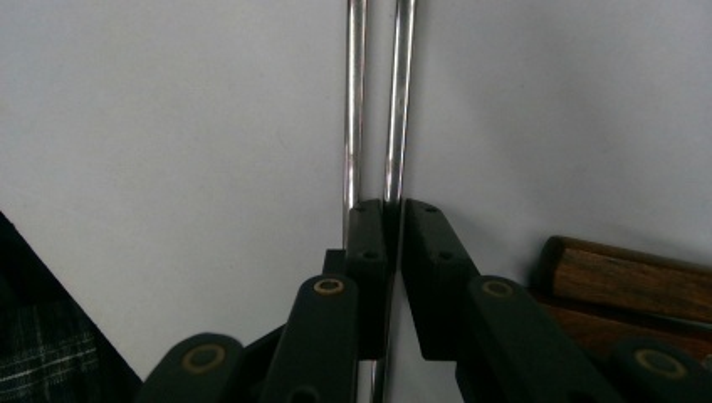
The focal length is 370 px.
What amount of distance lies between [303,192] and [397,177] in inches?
1.05

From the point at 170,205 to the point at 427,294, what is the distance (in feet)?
0.259

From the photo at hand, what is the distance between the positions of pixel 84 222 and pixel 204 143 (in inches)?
1.80

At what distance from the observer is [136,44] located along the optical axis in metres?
0.101

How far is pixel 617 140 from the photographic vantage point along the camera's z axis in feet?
0.314

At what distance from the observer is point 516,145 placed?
0.320 feet

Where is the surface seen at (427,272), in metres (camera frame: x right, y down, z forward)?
(0.014, 0.014, 0.072)

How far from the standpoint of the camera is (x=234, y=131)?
0.102m

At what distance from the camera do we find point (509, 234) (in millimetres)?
101

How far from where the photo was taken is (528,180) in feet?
0.324

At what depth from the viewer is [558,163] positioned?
9.8 cm

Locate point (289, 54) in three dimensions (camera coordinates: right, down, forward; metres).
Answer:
(-0.018, -0.040, 0.098)

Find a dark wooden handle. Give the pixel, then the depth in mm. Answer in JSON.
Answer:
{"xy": [627, 269], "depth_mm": 91}

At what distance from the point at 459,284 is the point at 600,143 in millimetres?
61

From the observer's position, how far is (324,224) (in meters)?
0.104
